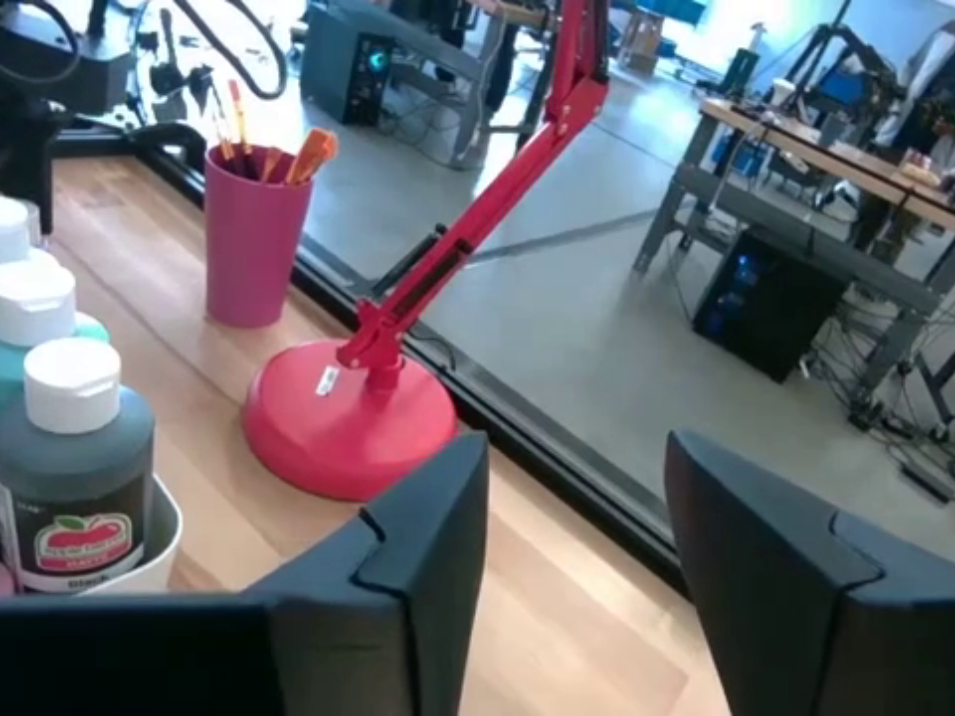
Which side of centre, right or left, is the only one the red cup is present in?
left

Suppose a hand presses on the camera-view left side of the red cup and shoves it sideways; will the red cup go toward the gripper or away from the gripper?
toward the gripper

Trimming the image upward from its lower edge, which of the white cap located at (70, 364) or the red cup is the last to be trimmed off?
the red cup

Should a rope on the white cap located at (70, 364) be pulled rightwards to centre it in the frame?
yes

